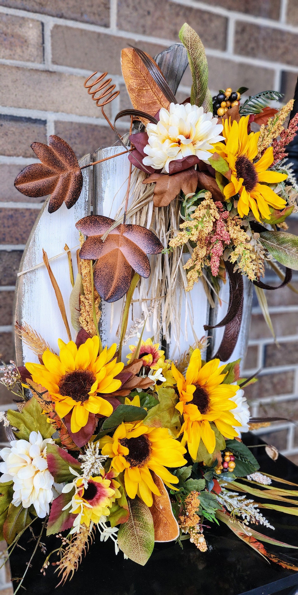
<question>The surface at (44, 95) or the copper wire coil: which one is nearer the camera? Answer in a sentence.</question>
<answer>The nearer to the camera, of the surface at (44, 95) and the copper wire coil, is the copper wire coil.</answer>
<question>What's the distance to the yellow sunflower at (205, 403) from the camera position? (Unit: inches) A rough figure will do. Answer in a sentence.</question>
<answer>Along the camera's viewing axis, the yellow sunflower at (205, 403) is 20 inches out.</answer>
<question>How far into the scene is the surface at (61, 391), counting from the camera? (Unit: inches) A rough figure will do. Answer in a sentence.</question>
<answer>In camera coordinates, the surface at (61, 391) has a depth of 18 inches.</answer>
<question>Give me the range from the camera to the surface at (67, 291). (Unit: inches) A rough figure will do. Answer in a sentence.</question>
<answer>As far as I can tell, the surface at (67, 291) is 20 inches from the camera.</answer>
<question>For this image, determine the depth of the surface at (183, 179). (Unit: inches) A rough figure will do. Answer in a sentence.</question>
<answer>The depth at the surface at (183, 179) is 18 inches.</answer>
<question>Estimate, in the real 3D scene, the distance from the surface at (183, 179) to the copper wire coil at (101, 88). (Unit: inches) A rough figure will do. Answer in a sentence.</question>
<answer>The real-world distance between the surface at (183, 179) and the copper wire coil at (101, 88) is approximately 5 inches.</answer>
